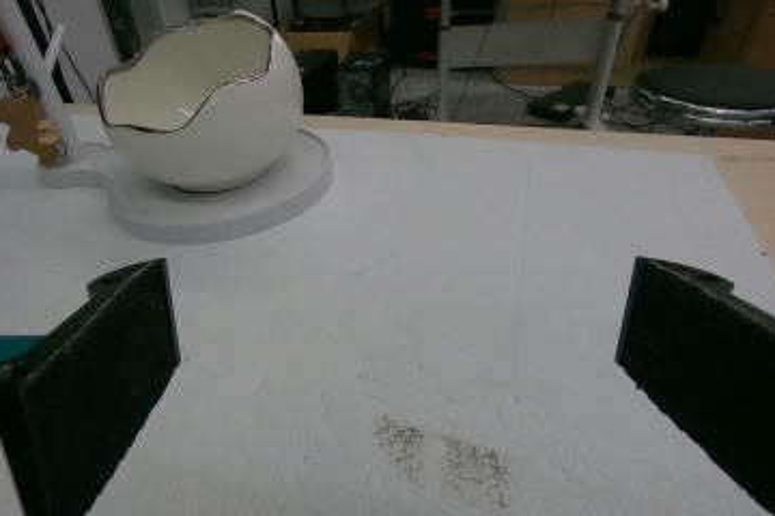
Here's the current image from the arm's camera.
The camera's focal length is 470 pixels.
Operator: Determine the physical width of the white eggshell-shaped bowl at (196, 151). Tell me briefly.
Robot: To grasp the white eggshell-shaped bowl at (196, 151), the gripper must open about 12 centimetres.
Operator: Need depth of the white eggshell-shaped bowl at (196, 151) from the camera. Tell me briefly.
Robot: Along the camera's viewing axis, the white eggshell-shaped bowl at (196, 151) is 28 centimetres out.
